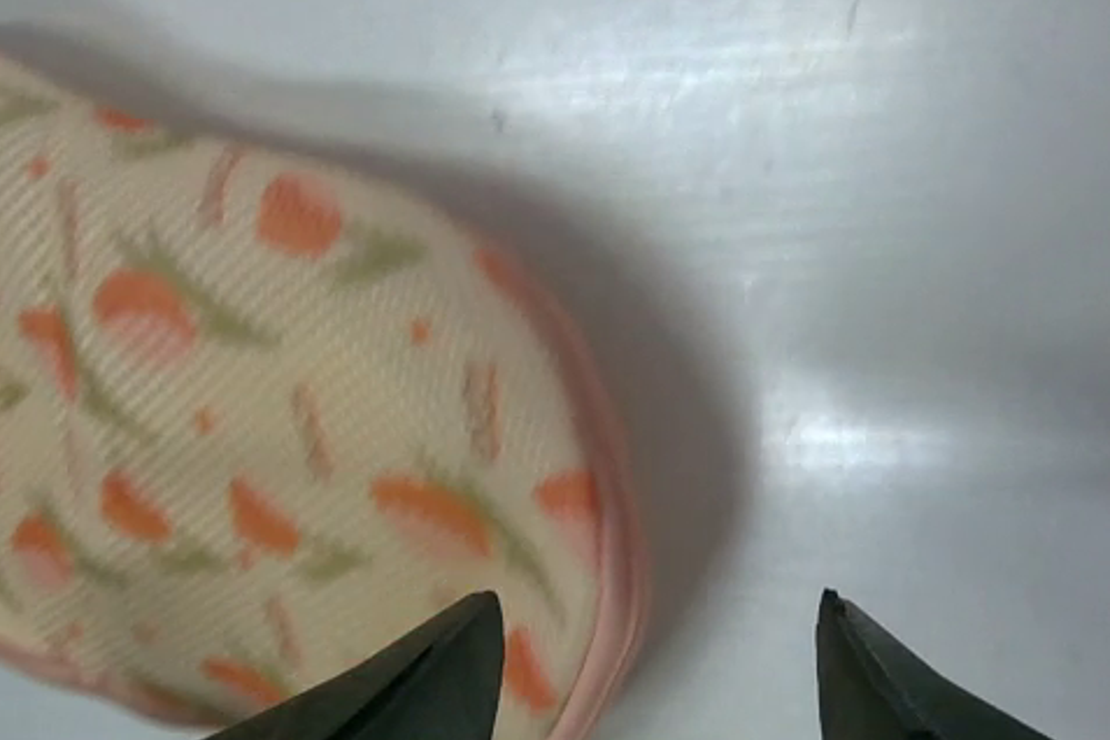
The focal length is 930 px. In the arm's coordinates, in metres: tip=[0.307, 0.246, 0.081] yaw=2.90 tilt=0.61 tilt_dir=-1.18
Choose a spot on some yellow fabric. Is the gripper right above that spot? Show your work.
Yellow fabric: pixel (247, 410)
Going straight down, the gripper lands at: (783, 467)
Gap right in the image ≈ -0.116 m
Gap up in the image ≈ 0.012 m
Image right, in the arm's axes = (cos(yaw), sin(yaw)) = (cos(2.90), sin(2.90)) = (-0.971, 0.239)
Image up, in the arm's axes = (-sin(yaw), cos(yaw)) = (-0.239, -0.971)
Move = gap right × image right + gap up × image up = -0.116 × (-0.971, 0.239) + 0.012 × (-0.239, -0.971) = (0.110, -0.039) m
New position = tip + move = (0.307, 0.246) + (0.110, -0.039) = (0.417, 0.207) m
Length of the move = √(0.110² + (-0.039)²) = 0.117 m
Lined up (within 0.02 m)? 0.117 ≥ 0.02, so no
